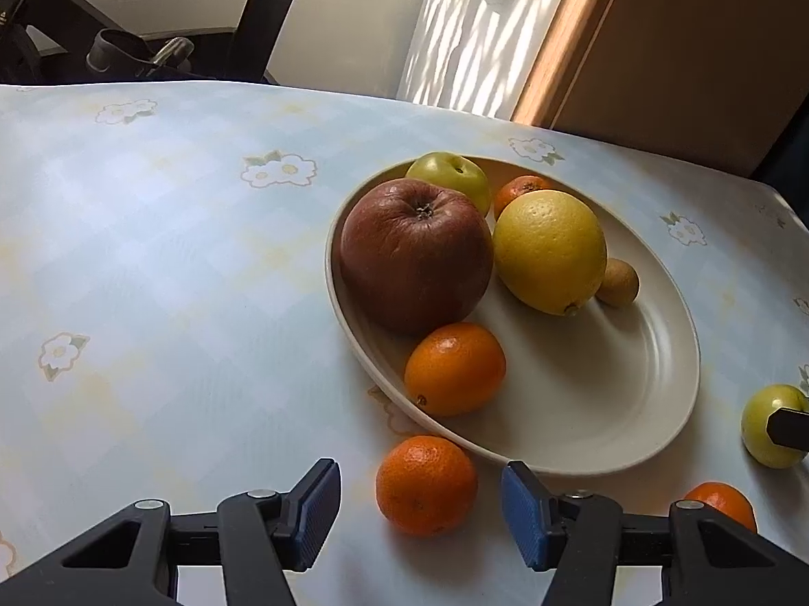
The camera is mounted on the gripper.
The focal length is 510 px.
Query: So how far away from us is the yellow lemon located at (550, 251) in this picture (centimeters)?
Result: Roughly 22.2 centimeters from the viewpoint.
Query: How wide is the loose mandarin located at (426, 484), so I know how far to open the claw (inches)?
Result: It's about 1.4 inches across.
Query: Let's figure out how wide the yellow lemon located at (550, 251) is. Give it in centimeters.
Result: roughly 5.7 centimeters
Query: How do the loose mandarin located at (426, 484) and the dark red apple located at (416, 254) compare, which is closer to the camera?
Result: The loose mandarin is closer to the camera.
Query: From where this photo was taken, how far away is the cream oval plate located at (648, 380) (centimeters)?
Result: 25.1 centimeters or so.
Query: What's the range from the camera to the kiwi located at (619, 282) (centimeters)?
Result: That's 26.6 centimeters.
